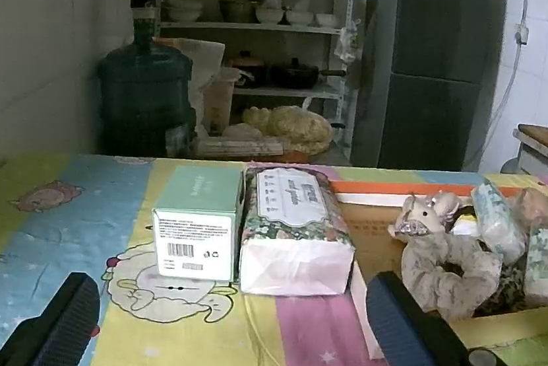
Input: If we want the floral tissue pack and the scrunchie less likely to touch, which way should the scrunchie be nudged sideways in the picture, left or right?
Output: Right.
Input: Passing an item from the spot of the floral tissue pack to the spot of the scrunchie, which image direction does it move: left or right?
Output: Right.
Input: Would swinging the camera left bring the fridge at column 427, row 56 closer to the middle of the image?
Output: No.
